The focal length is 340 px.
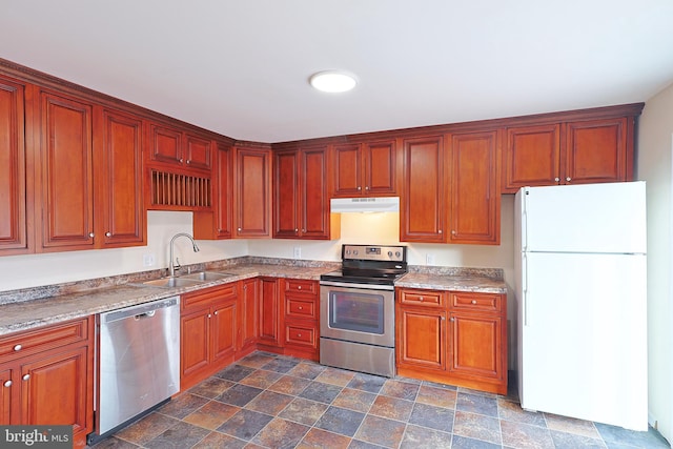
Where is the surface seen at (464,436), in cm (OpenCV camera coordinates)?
(85, 141, 224)

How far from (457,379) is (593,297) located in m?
1.27

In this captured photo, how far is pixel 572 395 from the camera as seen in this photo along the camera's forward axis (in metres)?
2.37

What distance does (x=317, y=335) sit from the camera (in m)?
3.46

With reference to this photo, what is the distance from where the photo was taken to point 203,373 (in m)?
3.02

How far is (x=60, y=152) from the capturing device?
221cm

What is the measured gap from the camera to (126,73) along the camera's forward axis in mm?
2037

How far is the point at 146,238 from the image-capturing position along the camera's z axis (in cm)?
277

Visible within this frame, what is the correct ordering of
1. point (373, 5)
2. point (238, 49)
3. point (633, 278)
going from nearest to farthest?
point (373, 5) < point (238, 49) < point (633, 278)

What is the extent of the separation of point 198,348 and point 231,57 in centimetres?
237

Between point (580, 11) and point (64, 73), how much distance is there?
2783mm

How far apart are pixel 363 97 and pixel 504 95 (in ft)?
3.30

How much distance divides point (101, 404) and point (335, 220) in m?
2.53

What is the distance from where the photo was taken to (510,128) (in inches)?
116

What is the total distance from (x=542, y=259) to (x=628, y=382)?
0.94 meters

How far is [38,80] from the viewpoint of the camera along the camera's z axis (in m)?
2.06

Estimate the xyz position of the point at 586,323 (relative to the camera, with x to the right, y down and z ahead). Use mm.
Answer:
(1727, 683, 2322)

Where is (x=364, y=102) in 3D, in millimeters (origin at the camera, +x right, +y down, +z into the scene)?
(212, -928, 2555)

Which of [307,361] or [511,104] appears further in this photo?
[307,361]

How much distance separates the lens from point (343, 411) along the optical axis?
2545 millimetres

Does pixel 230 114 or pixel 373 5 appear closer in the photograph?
pixel 373 5

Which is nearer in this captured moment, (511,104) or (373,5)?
(373,5)

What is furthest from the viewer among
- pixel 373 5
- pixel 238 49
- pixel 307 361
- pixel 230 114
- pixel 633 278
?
pixel 307 361
